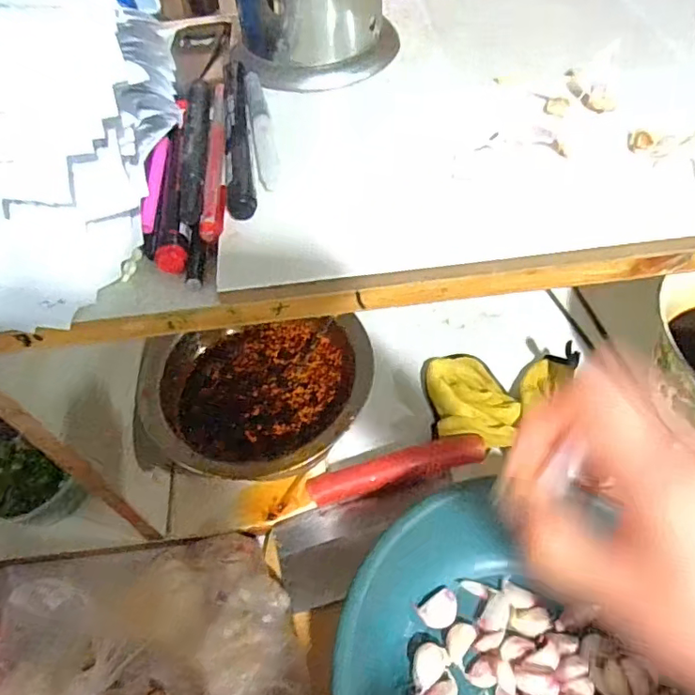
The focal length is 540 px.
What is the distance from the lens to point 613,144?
0.296 metres

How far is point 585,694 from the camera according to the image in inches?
16.19

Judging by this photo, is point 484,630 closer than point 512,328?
Yes

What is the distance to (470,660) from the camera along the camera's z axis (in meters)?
0.438

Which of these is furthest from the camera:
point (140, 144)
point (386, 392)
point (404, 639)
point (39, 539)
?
point (386, 392)

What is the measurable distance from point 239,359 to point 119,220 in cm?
30.4

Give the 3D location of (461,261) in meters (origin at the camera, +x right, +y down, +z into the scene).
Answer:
(0.056, -0.042, 0.262)

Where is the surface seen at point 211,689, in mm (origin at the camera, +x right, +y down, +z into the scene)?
(-98, 246, 387)

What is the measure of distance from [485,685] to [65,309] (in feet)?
1.349

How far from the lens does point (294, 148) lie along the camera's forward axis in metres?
0.310

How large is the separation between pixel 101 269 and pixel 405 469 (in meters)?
0.356

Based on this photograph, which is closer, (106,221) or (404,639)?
(106,221)

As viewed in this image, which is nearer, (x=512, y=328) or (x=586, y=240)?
(x=586, y=240)

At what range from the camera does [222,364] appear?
0.561m

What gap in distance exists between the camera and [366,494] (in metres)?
0.529

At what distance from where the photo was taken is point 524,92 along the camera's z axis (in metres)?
0.336

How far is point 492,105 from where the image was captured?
0.332 meters

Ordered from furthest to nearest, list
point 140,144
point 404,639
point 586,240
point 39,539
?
point 39,539, point 404,639, point 140,144, point 586,240

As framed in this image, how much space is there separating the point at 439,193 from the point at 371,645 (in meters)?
0.330

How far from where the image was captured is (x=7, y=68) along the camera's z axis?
8.53 inches

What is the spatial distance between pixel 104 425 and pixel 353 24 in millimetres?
345

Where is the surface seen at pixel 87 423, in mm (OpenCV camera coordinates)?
(-192, 56, 398)

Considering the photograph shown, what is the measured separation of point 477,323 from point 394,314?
0.101 meters
